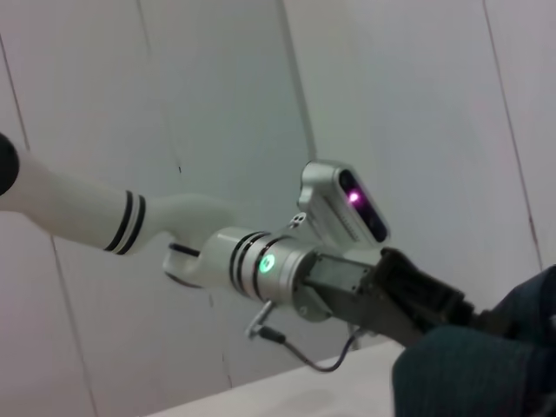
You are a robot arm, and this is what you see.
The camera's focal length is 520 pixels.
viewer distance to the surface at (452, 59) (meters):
0.8
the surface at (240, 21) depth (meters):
1.4
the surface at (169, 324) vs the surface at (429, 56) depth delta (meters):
0.6
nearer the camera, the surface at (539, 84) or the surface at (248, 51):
surface at (539, 84)
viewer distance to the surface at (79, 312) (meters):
1.3
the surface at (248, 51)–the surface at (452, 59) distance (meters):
0.8
